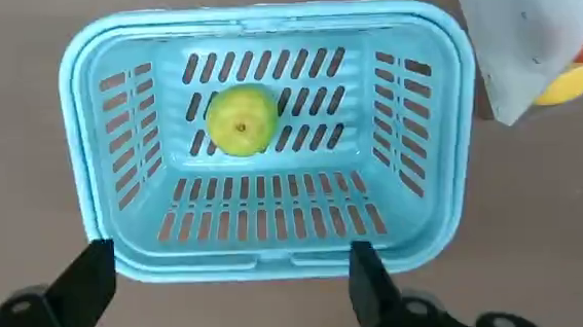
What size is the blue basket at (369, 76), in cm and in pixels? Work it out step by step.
True span ≈ 32.1 cm
Edge pixels: (70, 150), (469, 132)
Span in pixels = √((469 - 70)² + (150 - 132)²) = 399 px
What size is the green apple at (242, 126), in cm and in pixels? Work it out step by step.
True span ≈ 7.9 cm
Edge pixels: (242, 84), (242, 155)
Span in pixels = 155 - 84 = 71 px
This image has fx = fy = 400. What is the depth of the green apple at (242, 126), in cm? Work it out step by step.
Distance = focal length × true span / span in pixels = 400 × 7.9 / 71 = 44.5 cm
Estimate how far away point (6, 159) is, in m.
0.51
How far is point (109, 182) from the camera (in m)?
0.35
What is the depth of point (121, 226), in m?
0.37
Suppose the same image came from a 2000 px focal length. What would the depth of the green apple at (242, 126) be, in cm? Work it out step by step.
Distance = focal length × true span / span in pixels = 2000 × 7.9 / 71 = 222.5 cm
